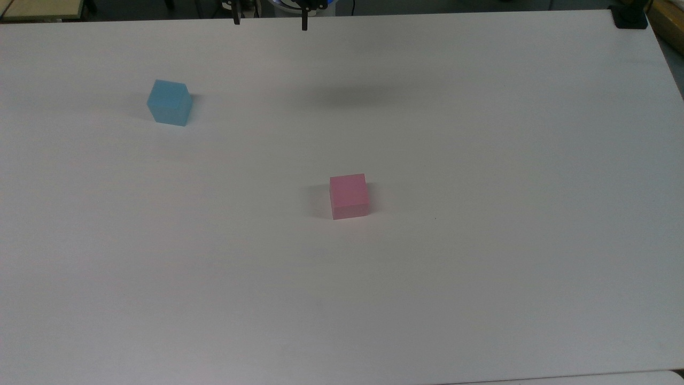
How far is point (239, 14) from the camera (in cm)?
65.5
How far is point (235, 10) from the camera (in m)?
0.630
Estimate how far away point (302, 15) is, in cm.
63.3
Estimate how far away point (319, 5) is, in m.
0.614
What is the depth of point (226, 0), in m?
0.612
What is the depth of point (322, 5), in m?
0.615
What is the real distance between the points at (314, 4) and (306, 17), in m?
0.026
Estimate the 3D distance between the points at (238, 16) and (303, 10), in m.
0.092
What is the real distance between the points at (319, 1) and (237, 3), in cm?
11.2
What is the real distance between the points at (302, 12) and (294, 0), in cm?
2.7
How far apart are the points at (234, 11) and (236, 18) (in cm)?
1.3
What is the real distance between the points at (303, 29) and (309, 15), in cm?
2.4
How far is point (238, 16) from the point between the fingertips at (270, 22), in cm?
4.5
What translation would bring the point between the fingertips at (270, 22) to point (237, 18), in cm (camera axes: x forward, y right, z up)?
-1.9, -4.2, -0.2
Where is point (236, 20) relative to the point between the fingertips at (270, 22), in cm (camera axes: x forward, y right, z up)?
-1.6, -4.3, -0.4
